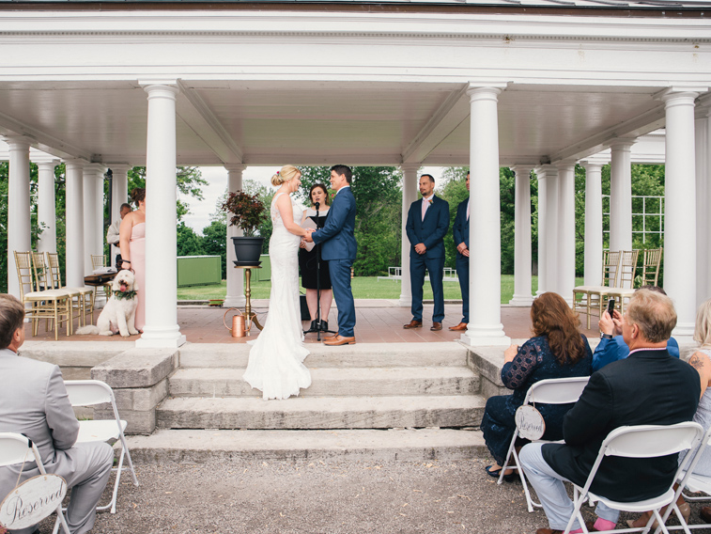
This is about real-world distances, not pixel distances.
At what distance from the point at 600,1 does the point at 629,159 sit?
3936mm

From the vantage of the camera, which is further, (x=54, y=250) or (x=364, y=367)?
(x=54, y=250)

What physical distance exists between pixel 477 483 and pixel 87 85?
589cm

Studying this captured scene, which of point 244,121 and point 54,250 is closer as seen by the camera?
point 244,121

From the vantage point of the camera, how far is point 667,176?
6.50 metres

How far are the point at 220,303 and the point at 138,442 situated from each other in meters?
6.89

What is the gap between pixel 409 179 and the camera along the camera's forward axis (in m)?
11.0

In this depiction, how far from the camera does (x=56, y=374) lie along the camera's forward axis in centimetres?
265

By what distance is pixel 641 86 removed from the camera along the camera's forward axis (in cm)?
633

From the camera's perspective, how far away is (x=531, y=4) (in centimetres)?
617

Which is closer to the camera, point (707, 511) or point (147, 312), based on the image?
point (707, 511)

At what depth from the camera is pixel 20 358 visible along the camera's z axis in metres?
2.61

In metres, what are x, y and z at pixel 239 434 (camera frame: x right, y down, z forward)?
(-1.06, 1.53, 4.72)

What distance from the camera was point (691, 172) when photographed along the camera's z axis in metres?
6.38

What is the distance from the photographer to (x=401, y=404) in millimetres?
5070

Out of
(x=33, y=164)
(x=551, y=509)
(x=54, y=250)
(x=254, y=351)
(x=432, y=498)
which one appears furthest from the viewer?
(x=33, y=164)

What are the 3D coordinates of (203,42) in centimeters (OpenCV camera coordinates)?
(-172, -253, 579)

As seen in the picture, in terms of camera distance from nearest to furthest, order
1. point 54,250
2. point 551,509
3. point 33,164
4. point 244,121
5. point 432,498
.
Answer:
point 551,509 → point 432,498 → point 244,121 → point 54,250 → point 33,164

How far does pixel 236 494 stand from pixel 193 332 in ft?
12.6

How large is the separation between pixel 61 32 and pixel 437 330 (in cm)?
594

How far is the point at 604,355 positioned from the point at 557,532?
1209 millimetres

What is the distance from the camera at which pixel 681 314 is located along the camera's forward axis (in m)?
6.41

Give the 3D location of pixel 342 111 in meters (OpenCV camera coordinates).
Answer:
(-0.21, -2.37, 7.94)
